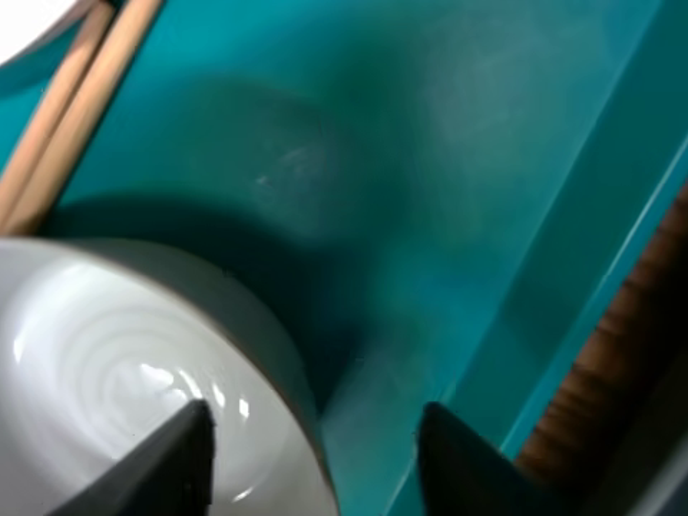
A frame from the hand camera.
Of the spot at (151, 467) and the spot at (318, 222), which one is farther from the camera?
spot at (318, 222)
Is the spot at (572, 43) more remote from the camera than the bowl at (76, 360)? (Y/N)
N.
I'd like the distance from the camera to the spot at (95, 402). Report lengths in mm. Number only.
132
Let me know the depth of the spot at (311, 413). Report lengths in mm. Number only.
126
